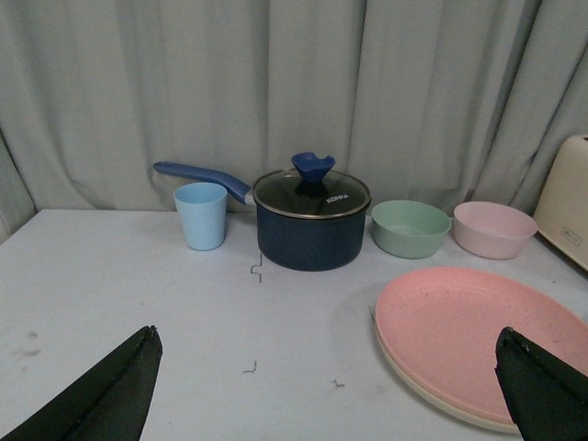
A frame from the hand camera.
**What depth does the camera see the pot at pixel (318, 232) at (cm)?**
53.6 centimetres.

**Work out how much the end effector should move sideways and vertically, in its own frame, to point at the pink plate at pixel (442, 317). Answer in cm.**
18.0 centimetres to the right, then 24.8 centimetres down.

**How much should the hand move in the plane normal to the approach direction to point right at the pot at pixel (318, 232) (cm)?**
3.8 centimetres to the right, then 18.7 centimetres down.

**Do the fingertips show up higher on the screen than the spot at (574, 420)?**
Yes.

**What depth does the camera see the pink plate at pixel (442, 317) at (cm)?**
48.4 centimetres.

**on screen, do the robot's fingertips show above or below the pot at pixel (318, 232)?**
Below.

